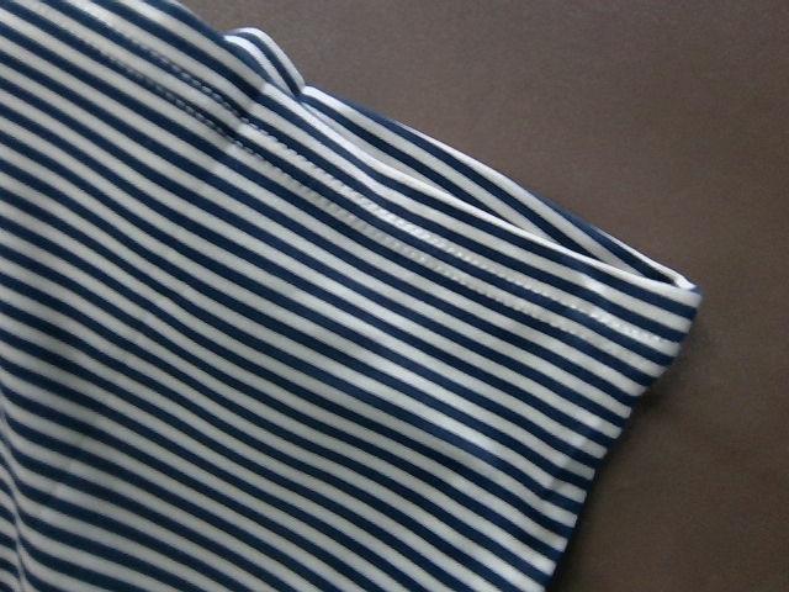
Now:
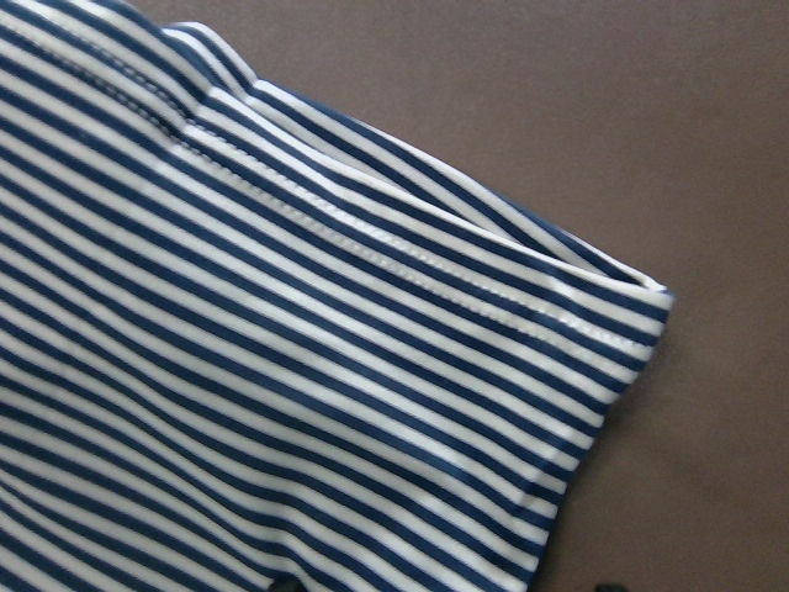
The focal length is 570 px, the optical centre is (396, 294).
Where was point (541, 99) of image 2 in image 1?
[595, 96]
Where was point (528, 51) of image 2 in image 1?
[582, 48]
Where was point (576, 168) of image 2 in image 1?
[629, 163]
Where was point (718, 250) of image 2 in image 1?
[769, 242]
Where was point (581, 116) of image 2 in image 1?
[634, 112]
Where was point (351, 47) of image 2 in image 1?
[410, 50]
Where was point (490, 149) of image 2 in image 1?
[545, 147]
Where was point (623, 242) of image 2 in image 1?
[675, 235]
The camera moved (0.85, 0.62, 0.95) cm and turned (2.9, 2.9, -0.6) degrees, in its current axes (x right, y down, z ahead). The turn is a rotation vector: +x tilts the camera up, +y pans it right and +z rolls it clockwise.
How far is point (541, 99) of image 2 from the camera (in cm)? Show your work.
In image 1: (595, 96)
Lens distortion: small
Without the rotation = (595, 96) rotated by (-2.9, -2.9, 0.6) degrees = (562, 133)
Disparity in y = 133 - 99 = 34 px
Pixels from centre = 133 - 294 = -161 px
Depth = (focal length * move down - pixels from centre * move ahead) / disparity = (570 * 0.62 - (-161) * 0.95) / 34 = (353.4 - (-152.95)) / 34 = 506.35 / 34 = 14.9 cm
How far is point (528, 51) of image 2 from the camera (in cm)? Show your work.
In image 1: (582, 48)
Lens distortion: small
Without the rotation = (582, 48) rotated by (-2.9, -2.9, 0.6) degrees = (550, 87)
Disparity in y = 87 - 51 = 36 px
Pixels from centre = 87 - 294 = -207 px
Depth = (focal length * move down - pixels from centre * move ahead) / disparity = (570 * 0.62 - (-207) * 0.95) / 36 = (353.4 - (-196.65)) / 36 = 550.05 / 36 = 15.3 cm
